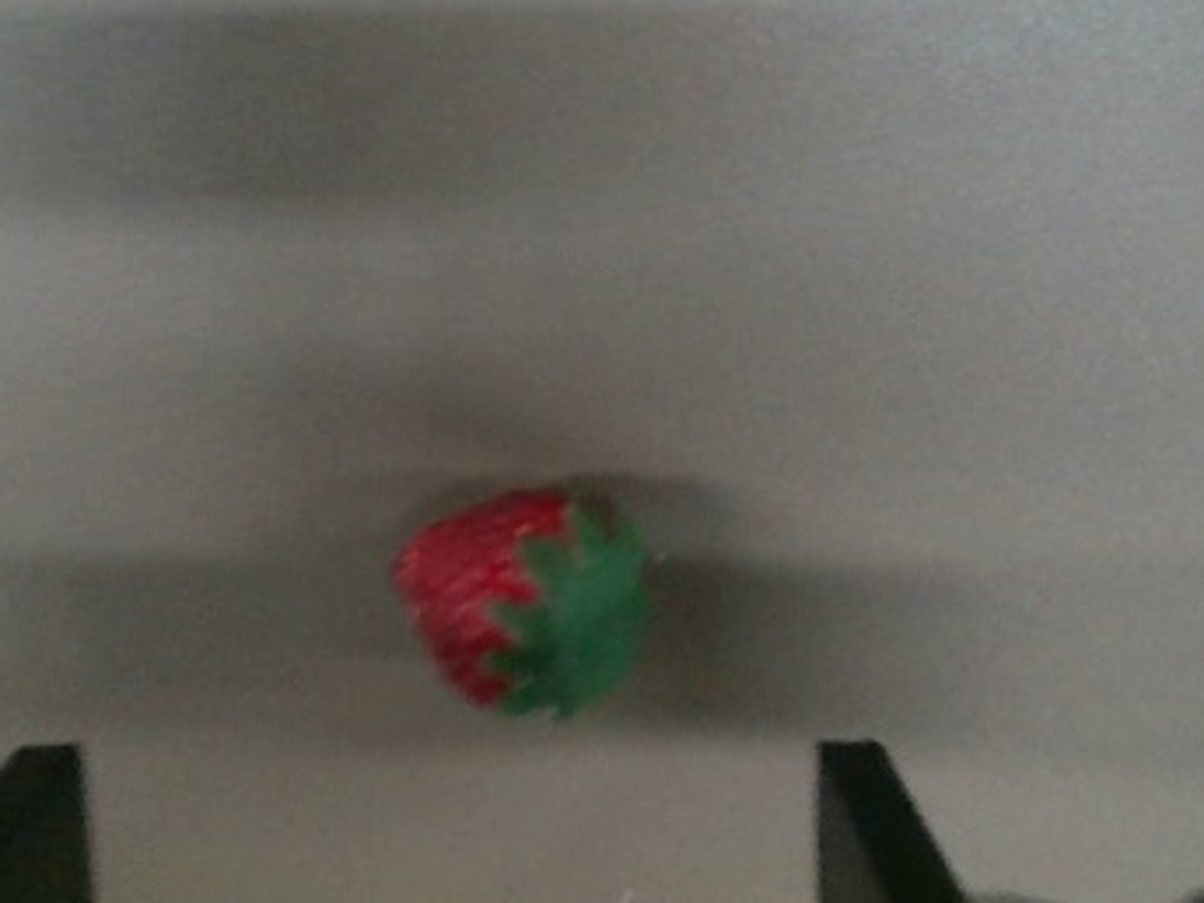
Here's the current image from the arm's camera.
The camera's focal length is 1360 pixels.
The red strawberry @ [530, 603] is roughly 3 cm across.
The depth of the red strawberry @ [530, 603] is 19 cm.
